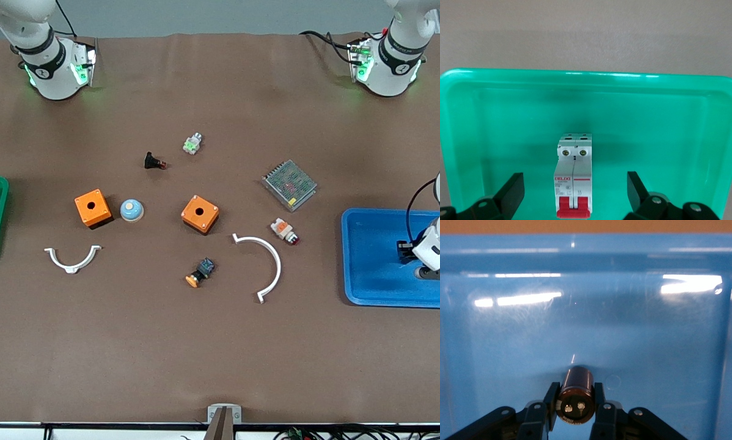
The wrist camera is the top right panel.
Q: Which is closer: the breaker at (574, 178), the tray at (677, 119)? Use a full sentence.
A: Of the tray at (677, 119) and the breaker at (574, 178), the one nearer the lens is the breaker.
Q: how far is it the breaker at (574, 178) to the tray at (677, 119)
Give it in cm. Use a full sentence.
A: The direct distance between the breaker at (574, 178) and the tray at (677, 119) works out to 14.2cm.
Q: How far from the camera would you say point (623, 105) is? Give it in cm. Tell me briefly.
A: Point (623, 105) appears at a camera distance of 21.1cm.
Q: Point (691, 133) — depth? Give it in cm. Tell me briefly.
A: The z-distance from the camera to point (691, 133) is 21.7cm.
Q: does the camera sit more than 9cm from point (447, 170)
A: yes
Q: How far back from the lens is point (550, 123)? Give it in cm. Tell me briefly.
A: Point (550, 123) has a depth from the camera of 21.9cm.
